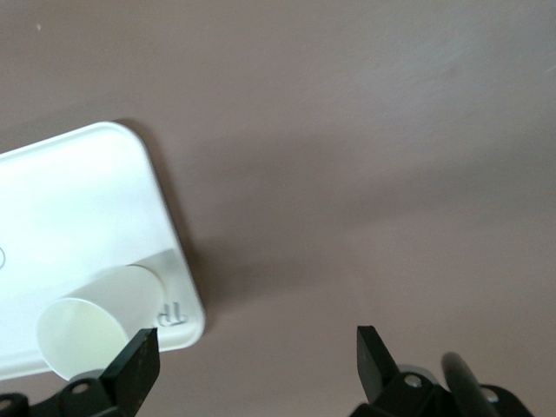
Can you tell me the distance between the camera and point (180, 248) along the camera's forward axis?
0.996ft

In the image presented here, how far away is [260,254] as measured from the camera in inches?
11.81

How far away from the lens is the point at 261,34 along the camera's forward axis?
0.255m

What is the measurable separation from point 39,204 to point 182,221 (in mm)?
136

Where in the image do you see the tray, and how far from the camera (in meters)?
[78,209], 0.305 meters

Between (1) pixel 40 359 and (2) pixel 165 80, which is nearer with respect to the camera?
(2) pixel 165 80

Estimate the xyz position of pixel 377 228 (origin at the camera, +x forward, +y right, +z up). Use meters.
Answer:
(0.282, 0.082, -0.015)

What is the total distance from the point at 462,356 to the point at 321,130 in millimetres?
240

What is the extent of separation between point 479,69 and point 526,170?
0.086m

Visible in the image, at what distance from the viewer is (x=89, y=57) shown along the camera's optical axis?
0.274 metres

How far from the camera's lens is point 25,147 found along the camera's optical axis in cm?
29.4

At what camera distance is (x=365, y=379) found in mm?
133

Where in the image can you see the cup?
(90, 327)

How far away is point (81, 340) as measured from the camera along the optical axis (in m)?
0.282

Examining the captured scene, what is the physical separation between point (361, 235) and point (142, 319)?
197 millimetres

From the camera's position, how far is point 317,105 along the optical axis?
26.4 centimetres

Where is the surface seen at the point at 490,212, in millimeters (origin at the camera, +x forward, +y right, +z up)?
(268, 169, -2)

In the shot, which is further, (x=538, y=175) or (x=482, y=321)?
(x=482, y=321)

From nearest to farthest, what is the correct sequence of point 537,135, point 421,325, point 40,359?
point 537,135, point 421,325, point 40,359
